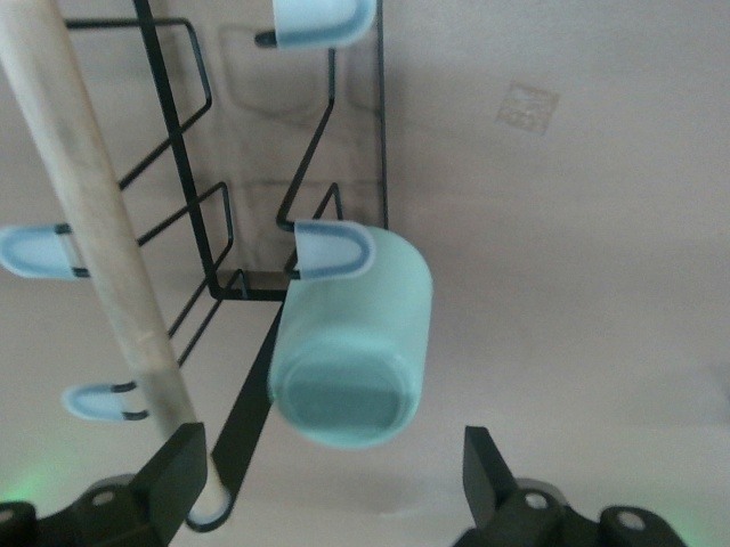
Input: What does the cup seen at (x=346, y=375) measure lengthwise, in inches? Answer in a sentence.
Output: The overall length of the cup seen at (x=346, y=375) works out to 4.0 inches.
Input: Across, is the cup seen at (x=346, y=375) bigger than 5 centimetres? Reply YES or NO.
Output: YES
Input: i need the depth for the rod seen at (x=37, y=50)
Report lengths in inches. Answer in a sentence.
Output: Measured from the camera, the rod seen at (x=37, y=50) is 3.6 inches away.
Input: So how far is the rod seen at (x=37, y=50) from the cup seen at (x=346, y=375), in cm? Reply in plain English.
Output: Straight-line distance, the rod seen at (x=37, y=50) to the cup seen at (x=346, y=375): 13.2 centimetres.
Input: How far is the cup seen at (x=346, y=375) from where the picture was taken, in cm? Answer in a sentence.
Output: The distance from the camera to the cup seen at (x=346, y=375) is 17.1 centimetres.
